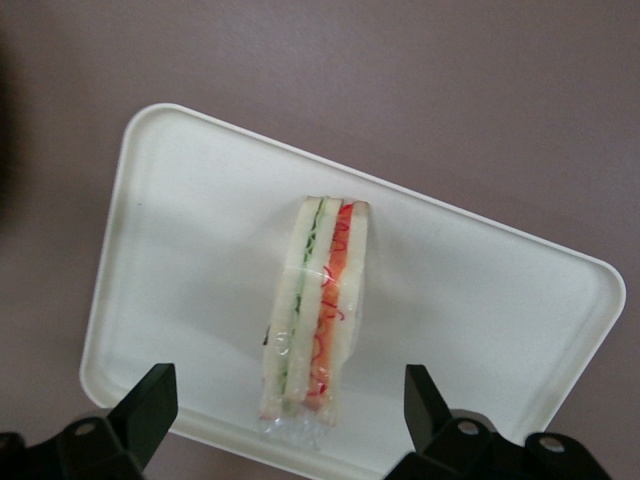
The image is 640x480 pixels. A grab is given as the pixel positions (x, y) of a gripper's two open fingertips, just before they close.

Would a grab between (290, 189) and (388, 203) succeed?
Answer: No

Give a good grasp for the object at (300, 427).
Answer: [[237, 338], [384, 347]]

